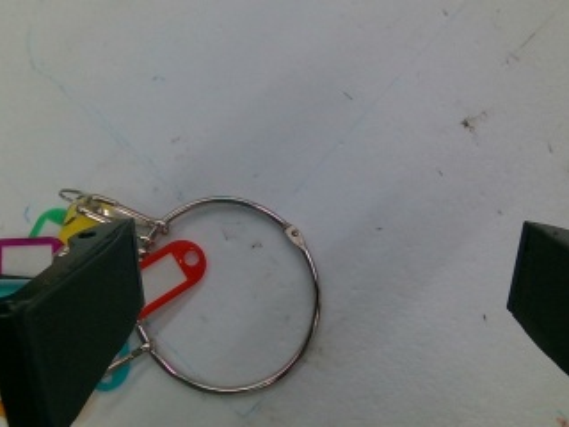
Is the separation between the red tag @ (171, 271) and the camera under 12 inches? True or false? true
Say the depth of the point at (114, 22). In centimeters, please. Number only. 20.1
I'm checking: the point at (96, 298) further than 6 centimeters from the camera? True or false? true
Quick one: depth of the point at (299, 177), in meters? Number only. 0.181
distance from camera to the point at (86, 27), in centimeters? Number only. 20.2
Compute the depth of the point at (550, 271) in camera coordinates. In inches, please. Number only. 2.9
